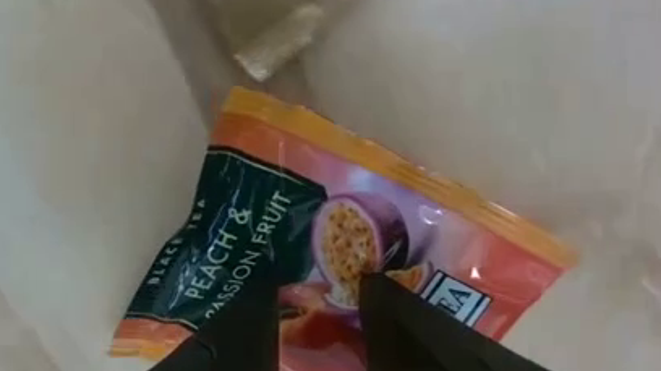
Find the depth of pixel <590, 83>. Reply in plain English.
Pixel <590, 83> sits about 3.8 in away.
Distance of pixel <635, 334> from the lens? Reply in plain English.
4.8 in, roughly.
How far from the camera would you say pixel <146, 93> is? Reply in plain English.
Estimated at 3.3 in.
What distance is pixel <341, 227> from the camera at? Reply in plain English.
Around 3.8 in.
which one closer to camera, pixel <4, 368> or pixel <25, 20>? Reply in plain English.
Pixel <25, 20> is closer.
